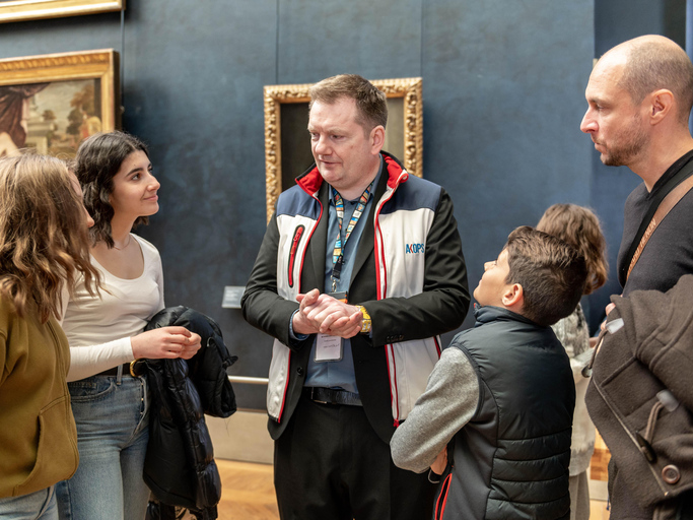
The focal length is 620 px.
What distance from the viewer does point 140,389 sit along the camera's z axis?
8.07ft

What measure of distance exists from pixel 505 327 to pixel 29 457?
145 cm

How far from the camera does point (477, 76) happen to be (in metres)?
4.44

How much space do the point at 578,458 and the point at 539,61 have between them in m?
2.66

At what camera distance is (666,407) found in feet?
4.65

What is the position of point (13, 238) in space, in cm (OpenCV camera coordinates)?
(-95, -6, 174)

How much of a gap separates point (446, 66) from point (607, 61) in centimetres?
265

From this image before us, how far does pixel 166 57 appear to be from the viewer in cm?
505

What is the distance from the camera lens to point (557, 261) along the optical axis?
1985mm

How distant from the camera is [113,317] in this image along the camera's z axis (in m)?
2.46

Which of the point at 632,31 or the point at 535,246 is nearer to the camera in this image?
the point at 535,246

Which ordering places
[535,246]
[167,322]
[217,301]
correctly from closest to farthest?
1. [535,246]
2. [167,322]
3. [217,301]

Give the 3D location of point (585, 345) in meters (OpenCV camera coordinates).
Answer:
(1.25, 0.45, 3.25)

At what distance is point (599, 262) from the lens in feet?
10.6

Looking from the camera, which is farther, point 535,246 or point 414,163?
point 414,163

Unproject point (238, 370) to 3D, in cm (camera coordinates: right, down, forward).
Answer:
(-88, 90, 502)

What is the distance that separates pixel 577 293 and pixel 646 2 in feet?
12.8

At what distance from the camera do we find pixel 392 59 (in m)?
4.58

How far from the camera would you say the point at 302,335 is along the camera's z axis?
2.42 meters

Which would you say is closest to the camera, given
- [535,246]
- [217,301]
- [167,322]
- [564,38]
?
[535,246]

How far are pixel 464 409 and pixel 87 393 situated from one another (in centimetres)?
142

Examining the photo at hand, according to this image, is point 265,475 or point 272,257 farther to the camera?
point 265,475

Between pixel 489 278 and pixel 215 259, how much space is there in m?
3.34
